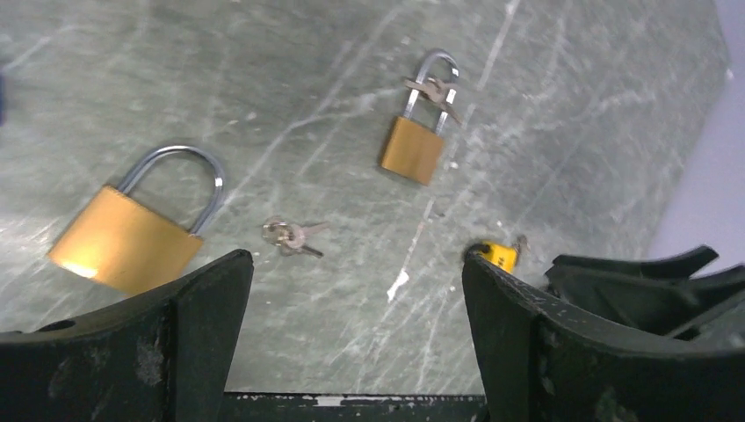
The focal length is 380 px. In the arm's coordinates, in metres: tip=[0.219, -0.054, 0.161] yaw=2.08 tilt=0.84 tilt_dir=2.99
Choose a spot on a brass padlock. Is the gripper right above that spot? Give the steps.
Brass padlock: pixel (122, 246)
Where the gripper would land: (242, 189)
Error right in the image ≈ -0.077 m
Error up in the image ≈ -0.023 m
Image right, in the arm's axes = (cos(yaw), sin(yaw)) = (cos(2.08), sin(2.08)) = (-0.487, 0.873)
Image up, in the arm's axes = (-sin(yaw), cos(yaw)) = (-0.873, -0.487)
Move = error right * image right + error up * image up = -0.077 * (-0.487, 0.873) + (-0.023) * (-0.873, -0.487) = (0.058, -0.056) m
Target = tip + move = (0.219, -0.054) + (0.058, -0.056) = (0.277, -0.110) m
Length of the move = sqrt(0.058^2 + (-0.056)^2) = 0.081 m
Lined up (within 0.02 m)? 0.081 >= 0.02, so no
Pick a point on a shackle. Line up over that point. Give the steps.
Shackle: pixel (156, 153)
Where the gripper would land: (242, 189)
Error right in the image ≈ -0.052 m
Error up in the image ≈ 0.029 m
Image right, in the arm's axes = (cos(yaw), sin(yaw)) = (cos(2.08), sin(2.08)) = (-0.487, 0.873)
Image up, in the arm's axes = (-sin(yaw), cos(yaw)) = (-0.873, -0.487)
Move = error right * image right + error up * image up = -0.052 * (-0.487, 0.873) + 0.029 * (-0.873, -0.487) = (0.000, -0.060) m
Target = tip + move = (0.219, -0.054) + (0.000, -0.060) = (0.219, -0.114) m
Length of the move = sqrt(0.000^2 + (-0.060)^2) = 0.060 m
Lined up to begin with (within 0.02 m)? 0.060 >= 0.02, so no
